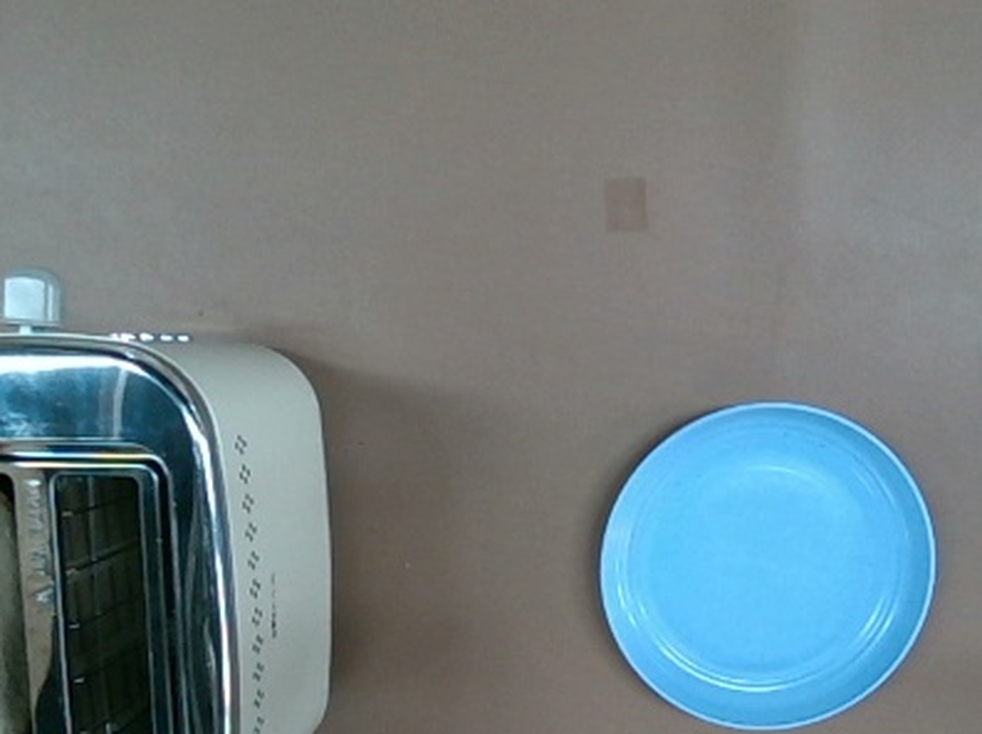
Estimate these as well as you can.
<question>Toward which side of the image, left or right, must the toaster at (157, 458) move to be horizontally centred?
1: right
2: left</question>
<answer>1: right</answer>
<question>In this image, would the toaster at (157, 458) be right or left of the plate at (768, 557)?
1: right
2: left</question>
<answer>2: left</answer>
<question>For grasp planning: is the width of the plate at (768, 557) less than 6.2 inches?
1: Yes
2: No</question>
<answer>2: No</answer>
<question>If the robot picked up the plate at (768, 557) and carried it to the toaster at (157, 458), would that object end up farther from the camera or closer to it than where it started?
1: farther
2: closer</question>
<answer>2: closer</answer>
